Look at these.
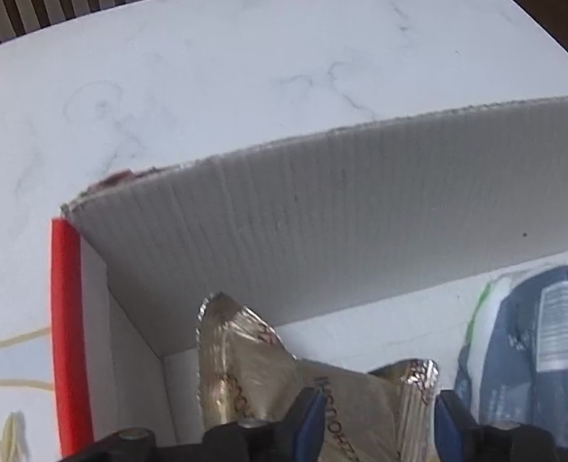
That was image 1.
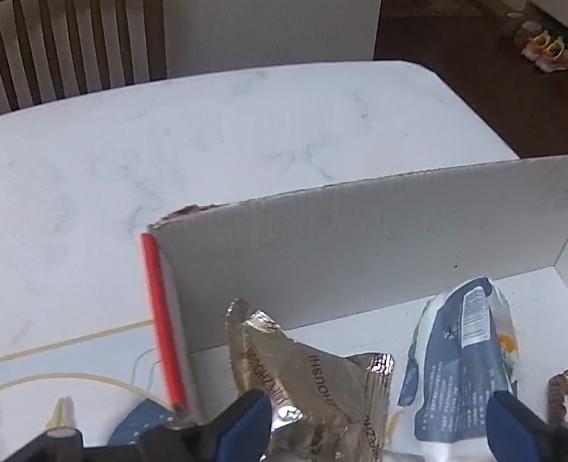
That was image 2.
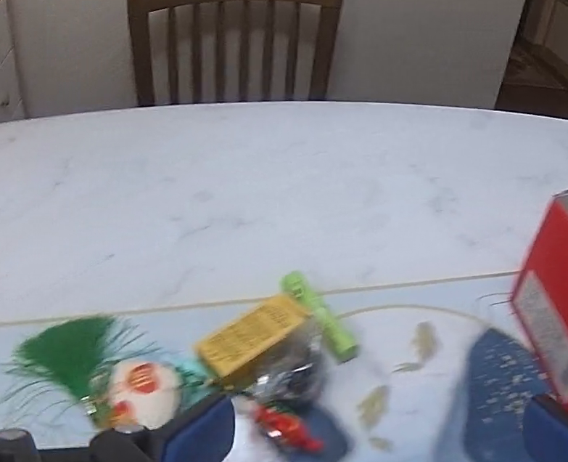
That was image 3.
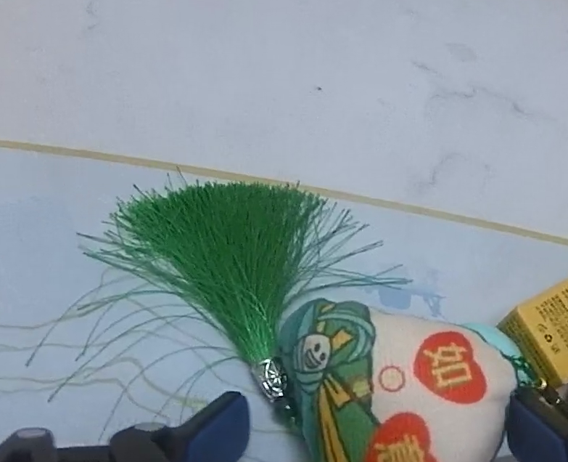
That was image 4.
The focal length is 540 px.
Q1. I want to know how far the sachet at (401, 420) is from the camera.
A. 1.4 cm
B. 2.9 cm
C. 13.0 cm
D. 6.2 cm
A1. C

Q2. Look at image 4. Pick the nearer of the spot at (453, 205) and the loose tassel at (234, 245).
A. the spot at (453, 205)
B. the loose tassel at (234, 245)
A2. B

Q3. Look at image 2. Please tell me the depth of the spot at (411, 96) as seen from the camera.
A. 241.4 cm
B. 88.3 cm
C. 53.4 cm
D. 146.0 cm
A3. C

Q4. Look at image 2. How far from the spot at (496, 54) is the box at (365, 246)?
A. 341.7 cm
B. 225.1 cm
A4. B

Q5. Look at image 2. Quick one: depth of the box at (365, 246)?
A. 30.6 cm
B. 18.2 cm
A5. A

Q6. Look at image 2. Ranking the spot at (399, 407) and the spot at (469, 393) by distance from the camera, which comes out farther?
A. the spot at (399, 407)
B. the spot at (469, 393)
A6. A

